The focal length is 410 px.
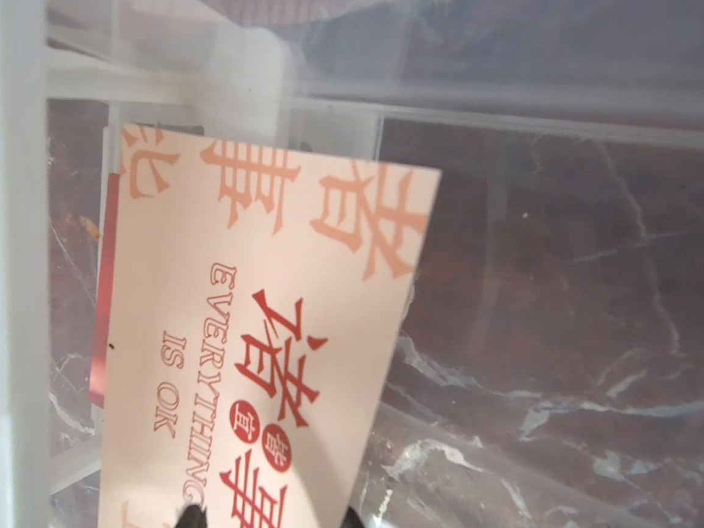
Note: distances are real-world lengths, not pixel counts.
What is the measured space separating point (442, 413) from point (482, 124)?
102mm

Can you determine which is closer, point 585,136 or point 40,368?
point 40,368

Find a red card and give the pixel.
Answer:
(103, 300)

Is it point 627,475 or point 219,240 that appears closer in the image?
point 219,240

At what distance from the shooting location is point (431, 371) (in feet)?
0.562

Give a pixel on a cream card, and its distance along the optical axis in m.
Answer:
[263,300], 0.108 m

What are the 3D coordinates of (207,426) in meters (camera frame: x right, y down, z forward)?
(-0.044, 0.047, 0.117)

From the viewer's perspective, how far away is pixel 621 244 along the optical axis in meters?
0.147

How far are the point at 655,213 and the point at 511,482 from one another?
0.096 meters

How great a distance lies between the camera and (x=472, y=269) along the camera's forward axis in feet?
0.535

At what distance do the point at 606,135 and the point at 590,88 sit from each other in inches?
0.57

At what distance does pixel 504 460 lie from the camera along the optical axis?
0.536ft

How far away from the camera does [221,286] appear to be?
112 mm

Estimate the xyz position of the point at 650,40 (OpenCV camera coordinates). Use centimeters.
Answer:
(8.2, -5.9, 14.1)

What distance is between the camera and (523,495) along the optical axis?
162 mm

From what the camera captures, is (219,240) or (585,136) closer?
(219,240)

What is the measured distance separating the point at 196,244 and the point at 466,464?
5.13 inches

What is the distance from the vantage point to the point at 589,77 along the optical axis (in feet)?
0.483

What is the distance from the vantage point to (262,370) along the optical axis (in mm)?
109
